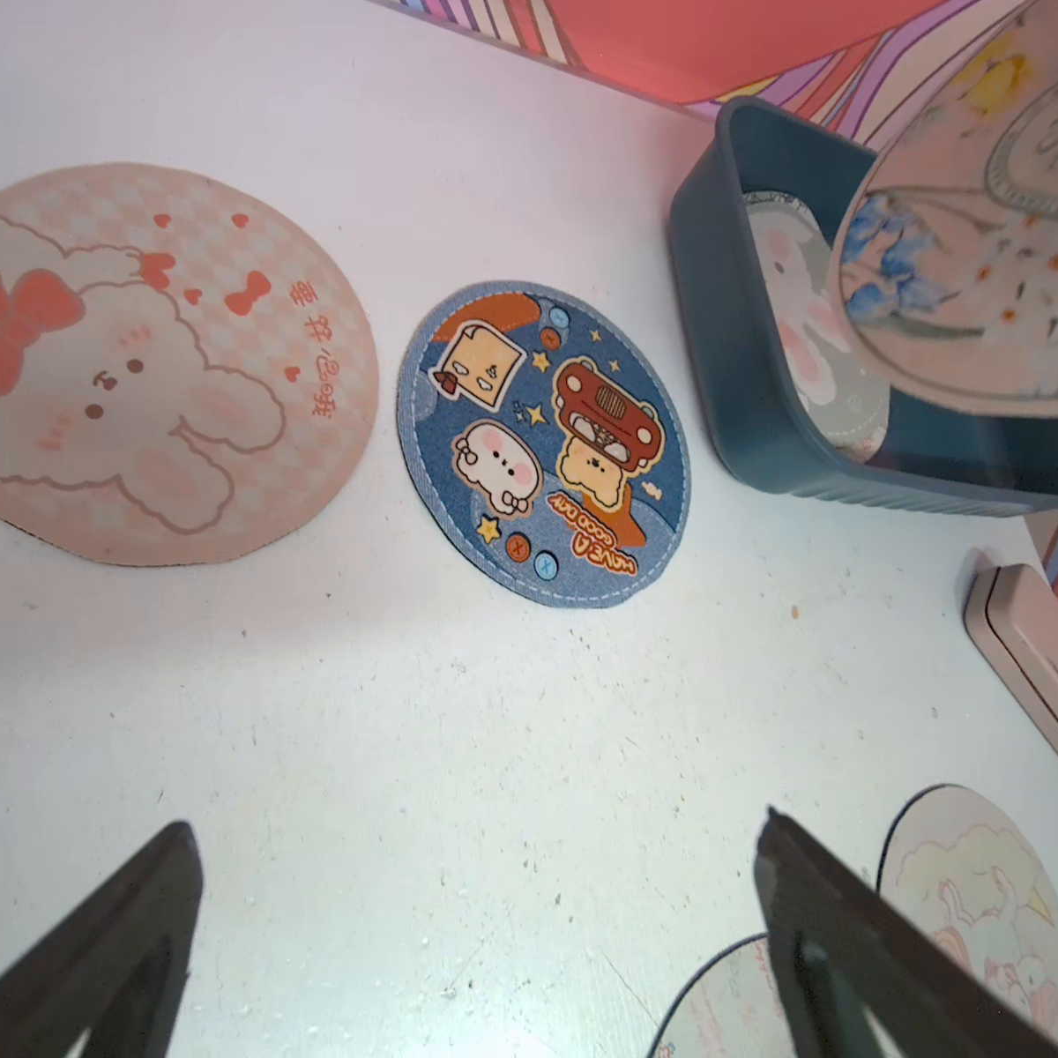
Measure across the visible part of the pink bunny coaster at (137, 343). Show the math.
Real span ≈ 17.8 cm
Edge pixels: (57, 544), (220, 183)
Apparent span = √((220 − 57)² + (544 − 183)²) = 396 px
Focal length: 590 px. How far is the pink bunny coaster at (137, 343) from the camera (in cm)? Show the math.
Distance = focal length × real span / apparent span = 590 × 17.8 / 396 = 26.5 cm
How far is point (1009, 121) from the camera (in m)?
0.229
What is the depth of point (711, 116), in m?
0.526
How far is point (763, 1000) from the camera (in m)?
0.275
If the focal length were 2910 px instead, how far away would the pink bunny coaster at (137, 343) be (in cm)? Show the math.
Distance = focal length × real span / apparent span = 2910 × 17.8 / 396 = 130.8 cm
